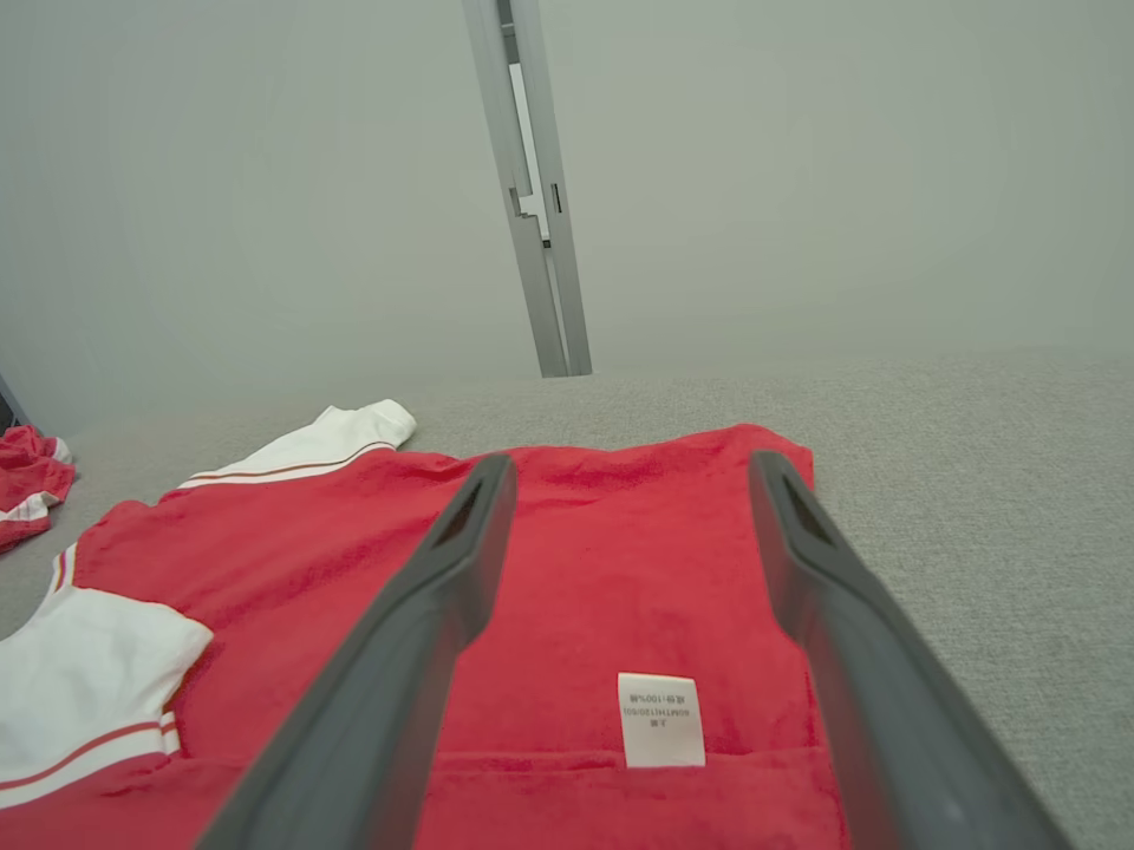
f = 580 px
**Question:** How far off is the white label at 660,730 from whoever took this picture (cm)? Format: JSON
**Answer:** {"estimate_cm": 18.9}

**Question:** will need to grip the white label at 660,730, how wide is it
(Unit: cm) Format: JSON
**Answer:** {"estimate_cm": 2.6}

